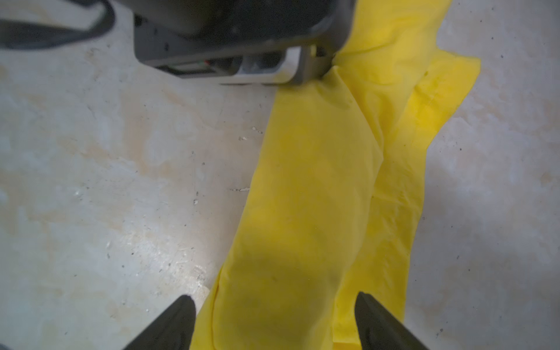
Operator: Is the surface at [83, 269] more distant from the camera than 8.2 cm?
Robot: Yes.
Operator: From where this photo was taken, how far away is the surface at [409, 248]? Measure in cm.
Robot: Approximately 19.0 cm.
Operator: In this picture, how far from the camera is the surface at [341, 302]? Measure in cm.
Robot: Approximately 17.2 cm.
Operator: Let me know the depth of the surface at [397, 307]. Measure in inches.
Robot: Approximately 7.0 in.
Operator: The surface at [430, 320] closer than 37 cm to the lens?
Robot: Yes.
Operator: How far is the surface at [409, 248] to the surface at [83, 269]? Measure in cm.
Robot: Approximately 28.2 cm.
